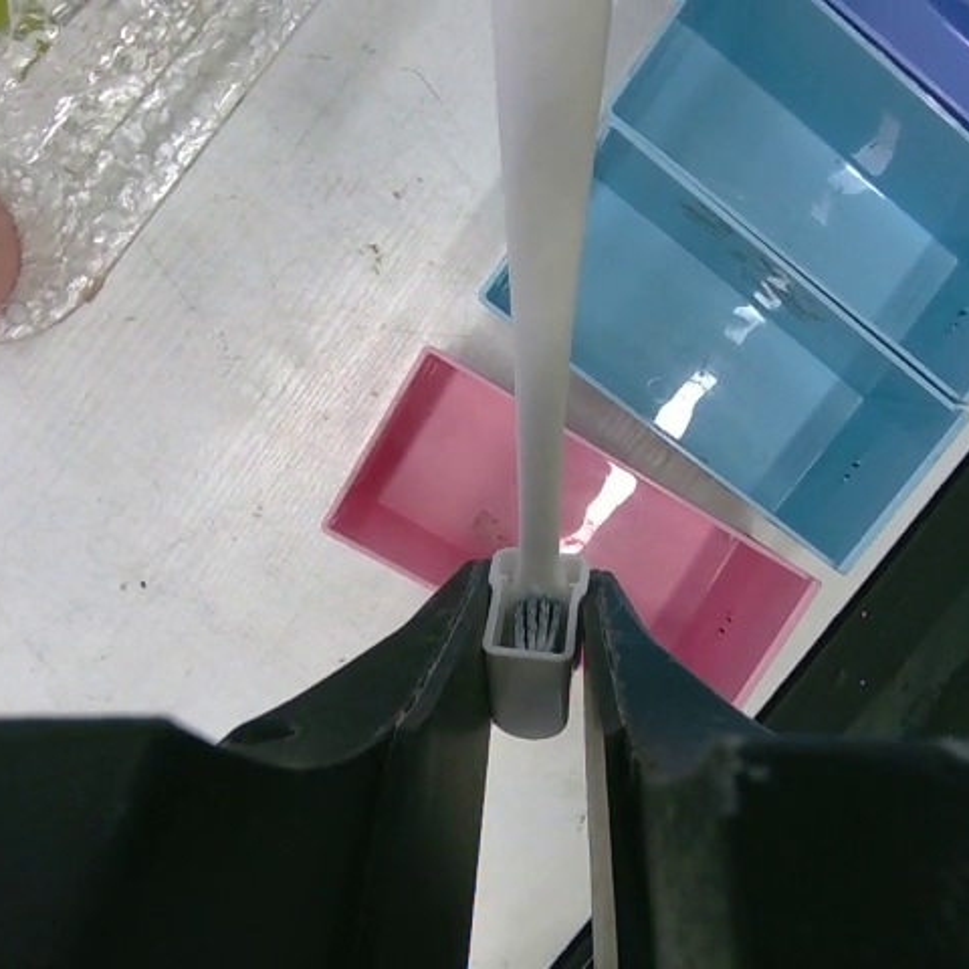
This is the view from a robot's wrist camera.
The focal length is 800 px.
How big is the sideways gap from the hand to the toothbrush at (x=550, y=41), and which way? Reply in plain English.
From here, 0.4 centimeters right.
So is the pink bin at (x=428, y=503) left of the fingers, or right of them? Reply in plain English.
That's left.
The pink bin: how far in front of the fingers, along the direction the hand points? Reply in plain English.
13.2 centimeters more.
